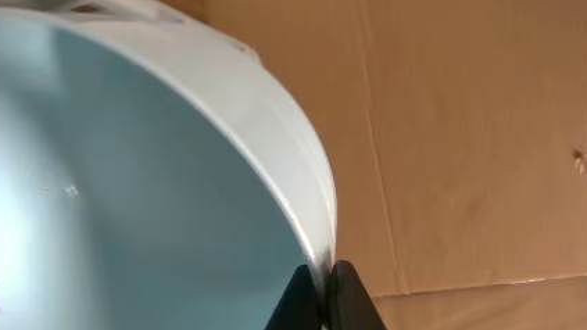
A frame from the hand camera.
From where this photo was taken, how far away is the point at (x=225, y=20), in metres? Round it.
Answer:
0.53 m
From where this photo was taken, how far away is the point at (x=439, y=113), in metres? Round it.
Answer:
0.46 m
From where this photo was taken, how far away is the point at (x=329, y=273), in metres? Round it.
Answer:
0.09 m
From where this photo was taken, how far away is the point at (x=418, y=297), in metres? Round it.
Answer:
0.48 m
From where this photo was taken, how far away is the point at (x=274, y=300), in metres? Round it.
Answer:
0.14 m
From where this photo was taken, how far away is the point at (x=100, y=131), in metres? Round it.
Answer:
0.13 m
